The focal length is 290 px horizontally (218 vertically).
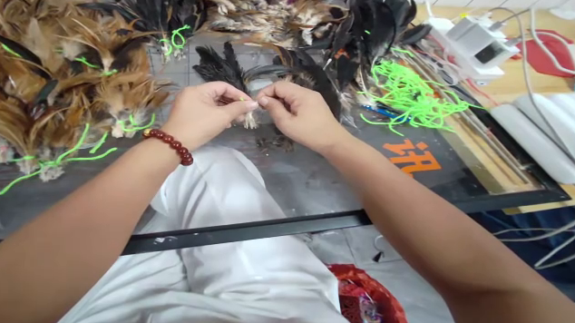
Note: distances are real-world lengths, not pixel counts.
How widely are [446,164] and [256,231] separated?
1.223 feet

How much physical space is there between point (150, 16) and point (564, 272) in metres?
1.121

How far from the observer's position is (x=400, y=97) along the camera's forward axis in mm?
442

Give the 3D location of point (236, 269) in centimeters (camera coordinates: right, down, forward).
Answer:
(-6.9, 17.3, 39.5)

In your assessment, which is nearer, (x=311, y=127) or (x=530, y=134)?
(x=311, y=127)

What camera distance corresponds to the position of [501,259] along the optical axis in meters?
0.293

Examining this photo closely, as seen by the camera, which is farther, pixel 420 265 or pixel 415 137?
pixel 415 137

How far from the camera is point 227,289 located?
38.7cm

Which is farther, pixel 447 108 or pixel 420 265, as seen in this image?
pixel 447 108

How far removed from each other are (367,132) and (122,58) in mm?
358

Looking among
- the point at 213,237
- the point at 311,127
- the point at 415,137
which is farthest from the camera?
the point at 415,137

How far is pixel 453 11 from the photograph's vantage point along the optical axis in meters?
0.723

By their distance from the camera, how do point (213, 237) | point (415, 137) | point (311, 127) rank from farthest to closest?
point (415, 137), point (311, 127), point (213, 237)

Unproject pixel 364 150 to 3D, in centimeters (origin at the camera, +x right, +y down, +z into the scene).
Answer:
(7.6, -1.9, 32.0)

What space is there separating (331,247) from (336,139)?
960 millimetres

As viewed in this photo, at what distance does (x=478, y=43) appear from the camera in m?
0.519

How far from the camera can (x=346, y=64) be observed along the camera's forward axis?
447mm

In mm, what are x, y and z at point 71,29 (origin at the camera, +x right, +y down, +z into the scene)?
(-262, -211, 275)

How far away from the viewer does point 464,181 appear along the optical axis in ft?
1.757

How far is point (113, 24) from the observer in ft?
1.029

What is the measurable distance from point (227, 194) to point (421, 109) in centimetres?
31.4

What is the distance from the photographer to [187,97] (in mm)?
264

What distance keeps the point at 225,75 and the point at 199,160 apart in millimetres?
199
